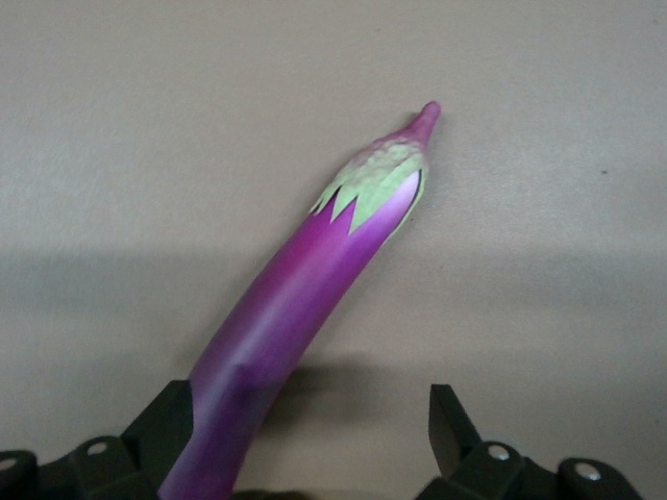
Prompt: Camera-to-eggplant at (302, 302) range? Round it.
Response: About 0.17 m.

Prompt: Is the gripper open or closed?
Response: The gripper is open.

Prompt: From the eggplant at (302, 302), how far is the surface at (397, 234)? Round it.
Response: About 0.07 m.

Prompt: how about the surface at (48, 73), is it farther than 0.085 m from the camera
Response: Yep.

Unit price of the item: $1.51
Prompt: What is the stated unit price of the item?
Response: $1.51

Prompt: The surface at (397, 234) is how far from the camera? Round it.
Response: About 0.21 m.

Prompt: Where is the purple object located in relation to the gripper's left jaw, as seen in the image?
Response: Next to it, on its right

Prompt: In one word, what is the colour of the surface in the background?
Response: Grey

